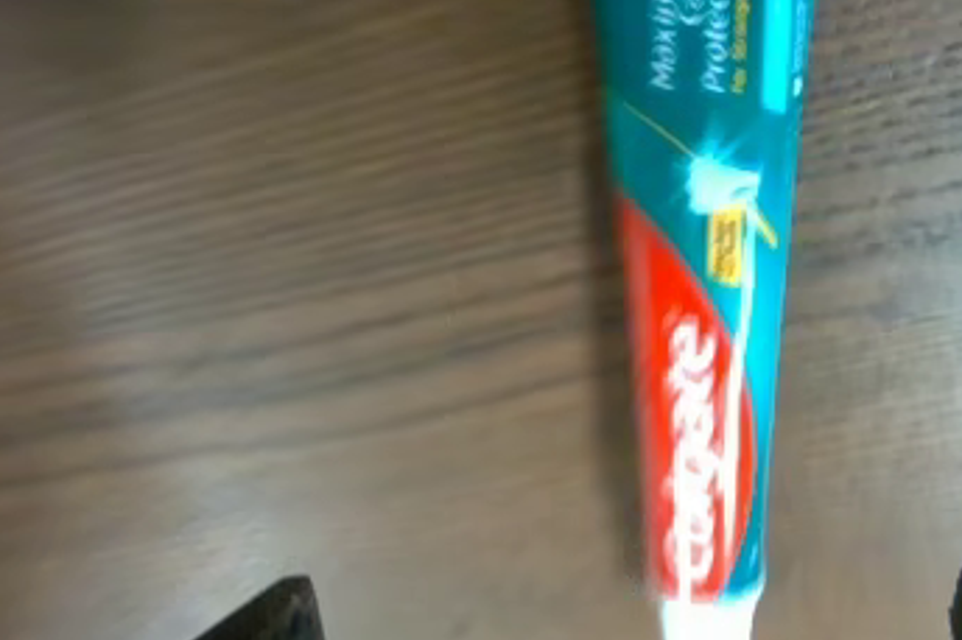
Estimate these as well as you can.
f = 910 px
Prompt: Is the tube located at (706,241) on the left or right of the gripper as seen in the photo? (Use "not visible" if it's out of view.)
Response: right

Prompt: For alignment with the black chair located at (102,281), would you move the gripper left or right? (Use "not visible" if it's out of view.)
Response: not visible

